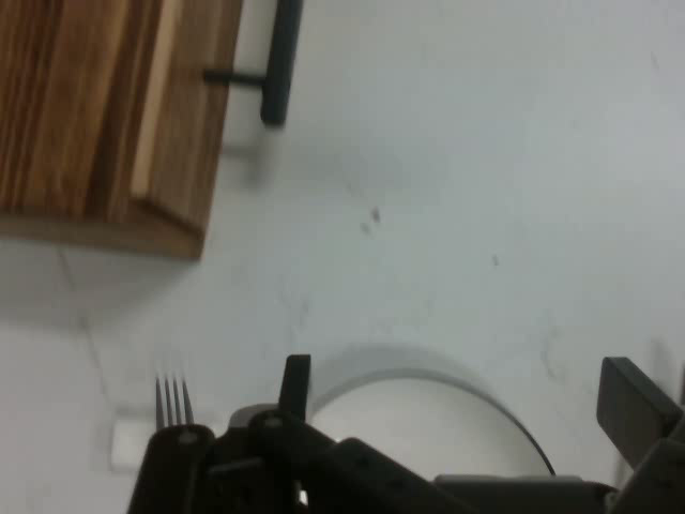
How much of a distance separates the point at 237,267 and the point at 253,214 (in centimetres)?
4.0

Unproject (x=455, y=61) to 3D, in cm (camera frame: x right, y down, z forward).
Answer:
(8.2, -14.2, 47.4)

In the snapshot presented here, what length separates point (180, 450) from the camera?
116mm

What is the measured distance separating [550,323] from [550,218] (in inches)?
2.84

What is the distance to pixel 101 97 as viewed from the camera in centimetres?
32.8

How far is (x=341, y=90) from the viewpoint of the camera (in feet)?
1.577

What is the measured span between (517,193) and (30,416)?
380 millimetres

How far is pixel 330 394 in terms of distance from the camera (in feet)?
1.455

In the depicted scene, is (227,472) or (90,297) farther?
(90,297)

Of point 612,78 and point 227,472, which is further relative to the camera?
point 612,78

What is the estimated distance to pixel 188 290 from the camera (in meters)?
0.470

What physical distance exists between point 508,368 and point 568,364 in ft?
0.127

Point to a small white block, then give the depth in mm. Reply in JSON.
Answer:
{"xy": [128, 444], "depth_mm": 455}

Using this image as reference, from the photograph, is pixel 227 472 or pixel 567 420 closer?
pixel 227 472

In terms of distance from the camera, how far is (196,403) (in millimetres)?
456

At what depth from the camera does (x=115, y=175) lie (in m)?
0.322

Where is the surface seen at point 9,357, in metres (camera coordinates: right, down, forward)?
(-0.244, 0.074, 0.477)

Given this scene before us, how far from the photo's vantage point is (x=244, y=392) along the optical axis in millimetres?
453
